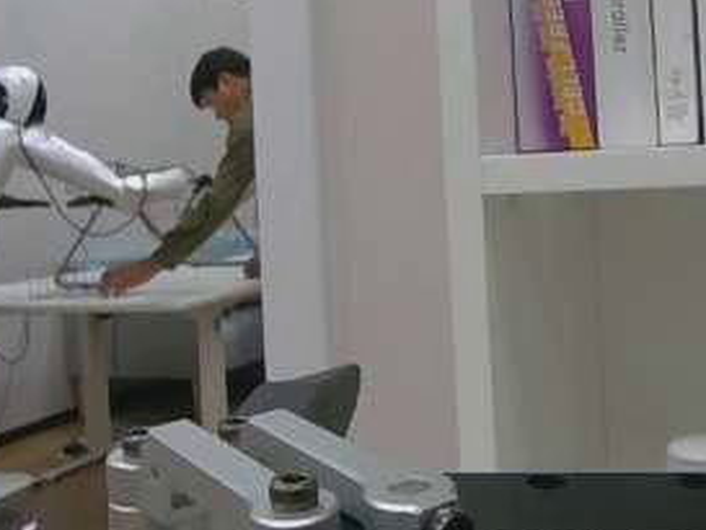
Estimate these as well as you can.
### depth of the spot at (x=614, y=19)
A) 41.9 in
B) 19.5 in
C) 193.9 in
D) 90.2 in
B

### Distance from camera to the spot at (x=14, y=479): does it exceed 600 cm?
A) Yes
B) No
B

